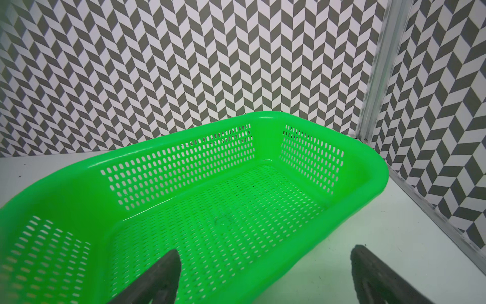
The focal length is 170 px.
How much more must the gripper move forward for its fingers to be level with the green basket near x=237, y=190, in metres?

Something like 0.190 metres.

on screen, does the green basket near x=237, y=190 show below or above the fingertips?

In the 2D image, the green basket near x=237, y=190 is above the fingertips.

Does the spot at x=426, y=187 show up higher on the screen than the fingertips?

Yes.

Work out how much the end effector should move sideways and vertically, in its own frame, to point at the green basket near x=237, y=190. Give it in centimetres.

Shift 3.1 centimetres left and 10.1 centimetres down.

